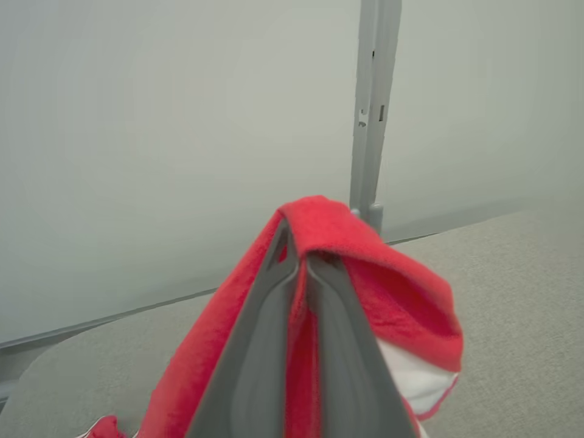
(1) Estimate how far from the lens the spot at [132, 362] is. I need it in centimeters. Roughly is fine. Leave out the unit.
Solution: 37
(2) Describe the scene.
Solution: A gripper holds a piece of red fabric with some white on it above a speckled grey surface. Behind it is a plain pale grey wall or panel with a vertical metal post.
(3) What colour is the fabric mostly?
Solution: Red, with some white
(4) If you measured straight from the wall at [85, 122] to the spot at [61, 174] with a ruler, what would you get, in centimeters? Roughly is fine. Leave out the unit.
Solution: 11
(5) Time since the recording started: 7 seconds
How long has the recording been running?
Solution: 7 seconds
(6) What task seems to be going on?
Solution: Picking up or handling a cloth
